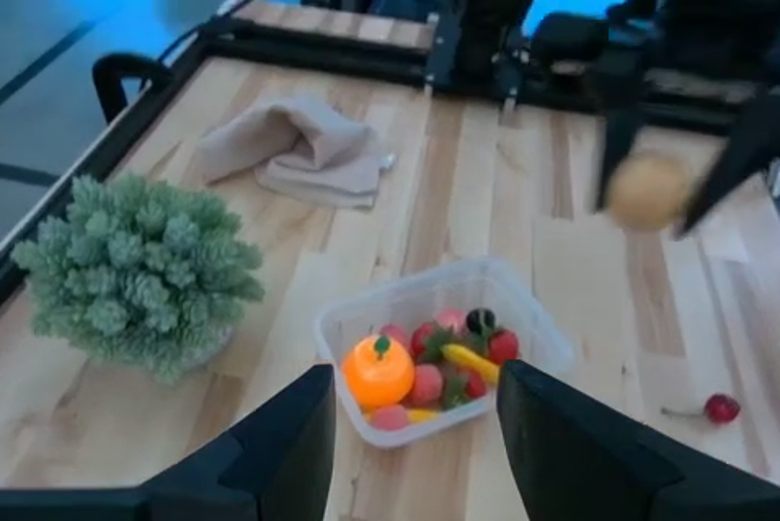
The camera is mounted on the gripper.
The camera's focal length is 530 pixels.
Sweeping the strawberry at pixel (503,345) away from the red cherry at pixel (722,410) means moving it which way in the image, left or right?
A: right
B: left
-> B
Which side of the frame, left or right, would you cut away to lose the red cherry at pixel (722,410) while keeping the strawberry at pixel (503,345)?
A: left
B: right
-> B
